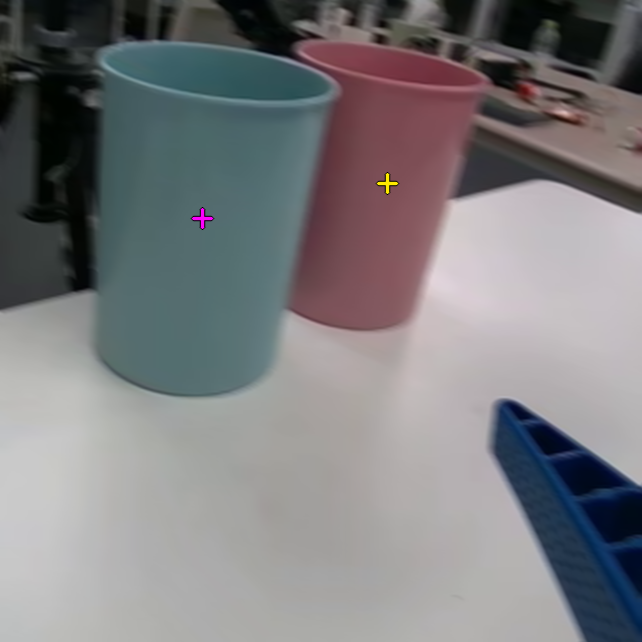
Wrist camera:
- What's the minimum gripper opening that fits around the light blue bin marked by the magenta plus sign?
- 14.4 centimeters
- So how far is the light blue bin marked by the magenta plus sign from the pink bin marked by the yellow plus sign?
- 18.5 centimeters
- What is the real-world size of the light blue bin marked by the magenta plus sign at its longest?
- 26.8 centimeters
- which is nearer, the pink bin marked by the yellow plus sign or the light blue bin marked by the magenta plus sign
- the light blue bin
